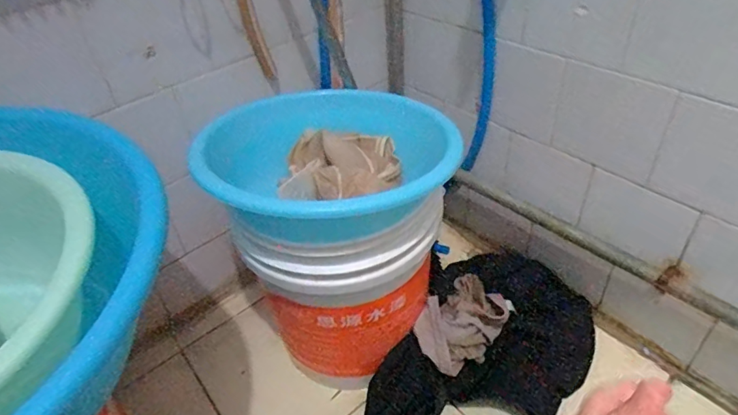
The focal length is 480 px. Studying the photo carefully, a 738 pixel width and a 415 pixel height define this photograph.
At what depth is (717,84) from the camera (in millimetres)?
546

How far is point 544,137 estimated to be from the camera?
77.1cm

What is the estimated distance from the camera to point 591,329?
846mm

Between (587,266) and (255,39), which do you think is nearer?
(255,39)

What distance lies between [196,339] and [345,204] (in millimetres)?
558

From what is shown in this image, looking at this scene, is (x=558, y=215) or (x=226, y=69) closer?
(x=226, y=69)

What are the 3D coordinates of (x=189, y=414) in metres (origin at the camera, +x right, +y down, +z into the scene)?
(-0.318, 0.366, 0.851)

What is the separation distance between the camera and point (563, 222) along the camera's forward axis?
82.0 cm

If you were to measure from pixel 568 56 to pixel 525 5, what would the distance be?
0.10 meters

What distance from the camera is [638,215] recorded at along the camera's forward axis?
714 millimetres

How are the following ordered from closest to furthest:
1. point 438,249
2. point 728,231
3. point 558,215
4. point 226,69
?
1. point 728,231
2. point 226,69
3. point 558,215
4. point 438,249

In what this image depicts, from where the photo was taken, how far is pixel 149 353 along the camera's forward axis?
2.828 ft

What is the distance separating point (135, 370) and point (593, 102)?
0.87 metres

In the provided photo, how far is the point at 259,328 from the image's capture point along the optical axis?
0.91 meters

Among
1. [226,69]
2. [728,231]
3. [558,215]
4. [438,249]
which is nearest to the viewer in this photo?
[728,231]

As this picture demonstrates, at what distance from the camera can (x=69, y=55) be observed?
554 millimetres

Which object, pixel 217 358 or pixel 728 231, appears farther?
pixel 217 358

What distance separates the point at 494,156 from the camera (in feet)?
2.79

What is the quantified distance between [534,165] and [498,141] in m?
0.07

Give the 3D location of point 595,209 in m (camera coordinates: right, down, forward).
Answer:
(0.357, 0.003, 0.762)

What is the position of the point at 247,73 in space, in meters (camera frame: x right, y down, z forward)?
(-0.198, -0.216, 0.763)

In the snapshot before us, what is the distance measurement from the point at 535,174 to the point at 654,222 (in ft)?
0.62

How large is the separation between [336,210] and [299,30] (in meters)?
0.42
